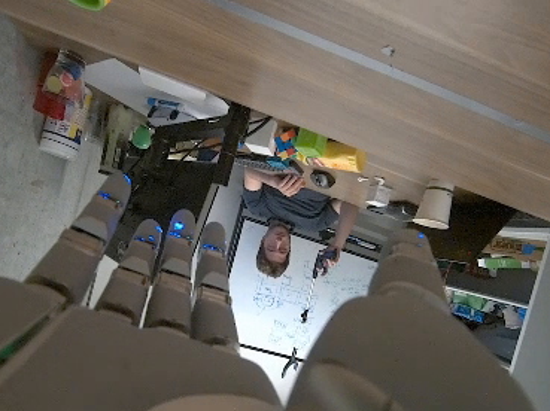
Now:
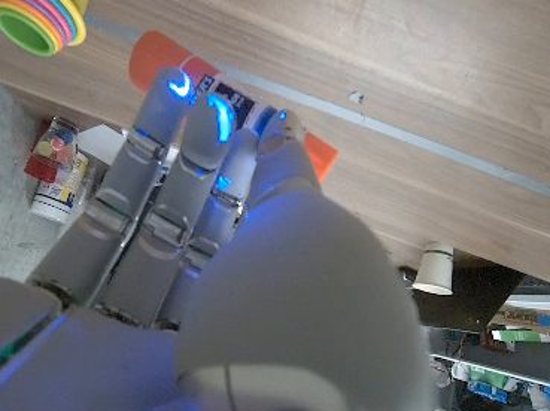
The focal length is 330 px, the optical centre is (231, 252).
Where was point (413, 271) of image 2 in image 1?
[414, 206]
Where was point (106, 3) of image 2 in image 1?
out of view
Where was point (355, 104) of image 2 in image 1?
[386, 57]
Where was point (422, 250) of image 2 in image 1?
[424, 187]
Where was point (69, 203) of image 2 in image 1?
[77, 139]
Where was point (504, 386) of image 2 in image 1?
[482, 308]
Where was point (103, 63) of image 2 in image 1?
[134, 5]
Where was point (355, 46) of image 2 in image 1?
[396, 5]
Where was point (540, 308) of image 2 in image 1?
[525, 238]
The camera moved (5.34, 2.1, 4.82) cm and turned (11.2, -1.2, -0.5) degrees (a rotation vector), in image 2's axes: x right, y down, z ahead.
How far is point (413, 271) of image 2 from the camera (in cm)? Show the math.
Match in image 1: (414, 206)
Lens distortion: small
Without the rotation = (414, 206) rotated by (-11.2, 1.2, 0.5) degrees = (422, 272)
Shift in x = 422 - 413 = 9 px, too small to triangulate
Estimated depth ~ 112.5 cm
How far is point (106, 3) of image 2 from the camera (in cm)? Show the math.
Match in image 1: out of view, so can't triangulate
Estimated depth ~ 34.2 cm
